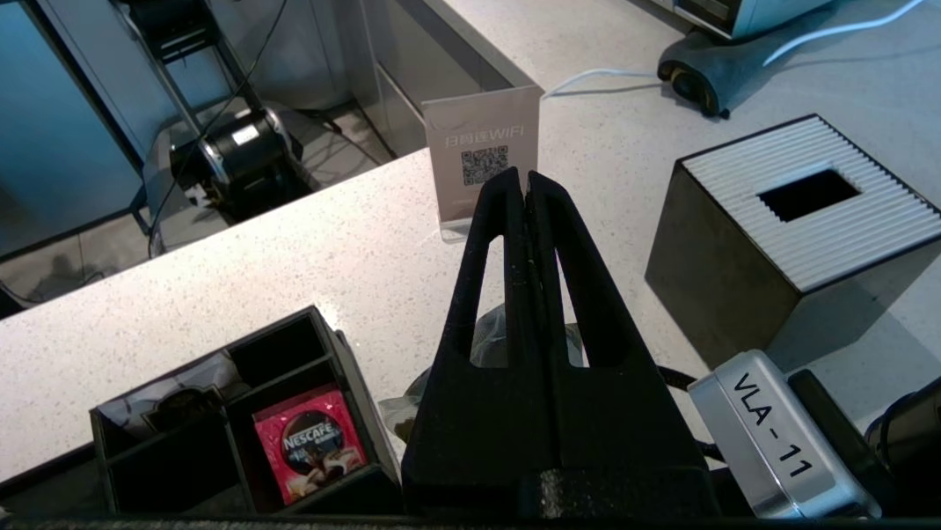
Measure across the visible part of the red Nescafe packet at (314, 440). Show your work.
True size ≈ 6.5 cm
Opposite edges: (268, 460), (353, 425)
Size in the image = sqrt((353 - 268)^2 + (460 - 425)^2) = 92 px
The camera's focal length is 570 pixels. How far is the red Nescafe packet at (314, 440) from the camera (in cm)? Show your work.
Depth = focal length * true size / size in the image = 570 * 6.5 / 92 = 40.3 cm
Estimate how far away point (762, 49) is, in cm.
70.0
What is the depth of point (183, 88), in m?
1.485
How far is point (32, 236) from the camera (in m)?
1.655
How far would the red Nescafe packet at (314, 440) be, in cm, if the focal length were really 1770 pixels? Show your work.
Depth = focal length * true size / size in the image = 1770 * 6.5 / 92 = 125.1 cm
